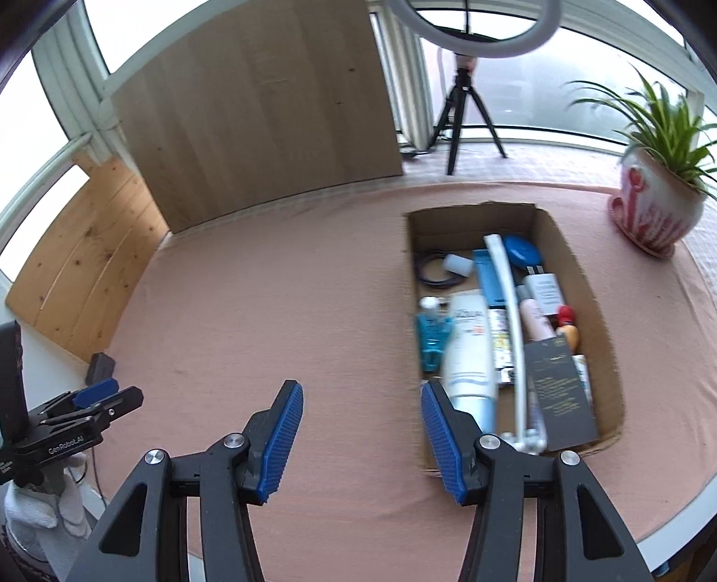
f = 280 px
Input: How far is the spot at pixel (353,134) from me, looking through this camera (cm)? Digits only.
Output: 42.9
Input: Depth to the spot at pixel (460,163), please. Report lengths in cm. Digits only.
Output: 46.8
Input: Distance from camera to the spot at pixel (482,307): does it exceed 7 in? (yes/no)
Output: yes
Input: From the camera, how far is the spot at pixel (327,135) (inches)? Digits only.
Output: 17.0
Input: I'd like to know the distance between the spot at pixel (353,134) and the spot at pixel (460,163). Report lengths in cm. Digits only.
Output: 20.2
